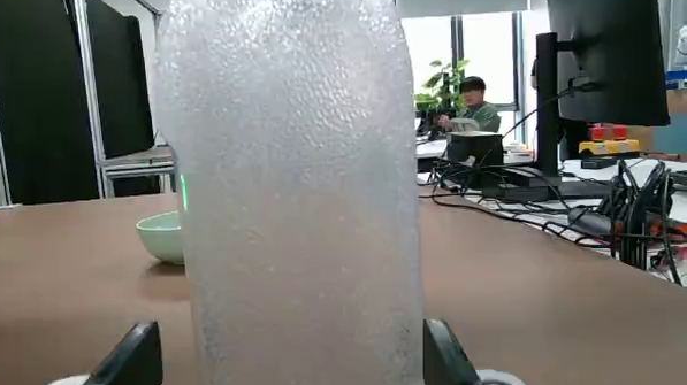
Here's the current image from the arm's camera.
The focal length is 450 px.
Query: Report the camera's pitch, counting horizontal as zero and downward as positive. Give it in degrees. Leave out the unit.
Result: 9
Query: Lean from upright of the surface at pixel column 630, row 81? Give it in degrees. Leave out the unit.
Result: 3
